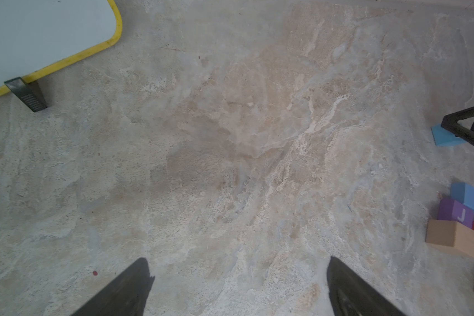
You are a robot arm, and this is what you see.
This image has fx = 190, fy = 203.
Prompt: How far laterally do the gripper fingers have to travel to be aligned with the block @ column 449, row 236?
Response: 23.9 cm to the right.

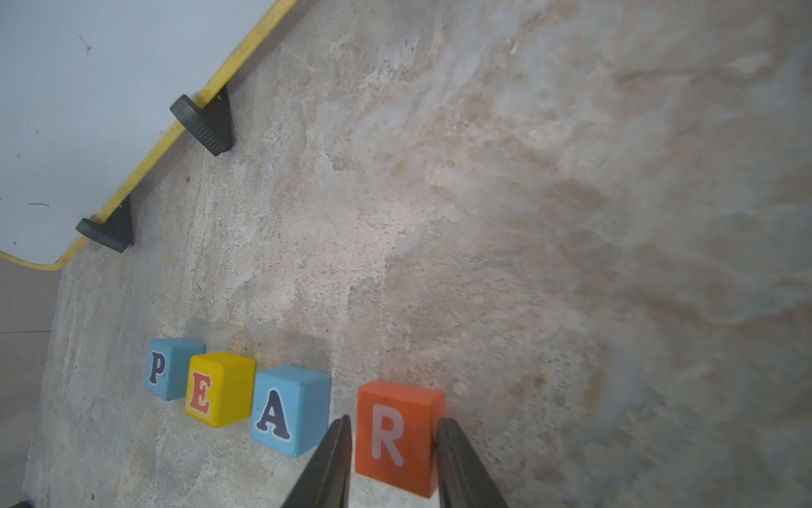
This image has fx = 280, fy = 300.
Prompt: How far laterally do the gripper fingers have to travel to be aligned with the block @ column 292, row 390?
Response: 4.4 cm to the left.

